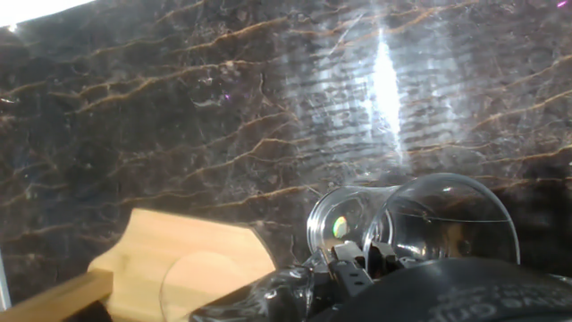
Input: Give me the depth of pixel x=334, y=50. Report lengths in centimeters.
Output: approximately 34.5 cm
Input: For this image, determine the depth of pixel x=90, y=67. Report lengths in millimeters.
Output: approximately 402 mm
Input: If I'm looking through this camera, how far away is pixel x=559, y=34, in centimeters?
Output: approximately 30.5 cm
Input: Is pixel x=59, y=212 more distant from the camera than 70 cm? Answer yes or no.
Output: no
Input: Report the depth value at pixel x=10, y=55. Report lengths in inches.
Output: approximately 16.7 in
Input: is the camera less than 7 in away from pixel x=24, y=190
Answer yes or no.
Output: no
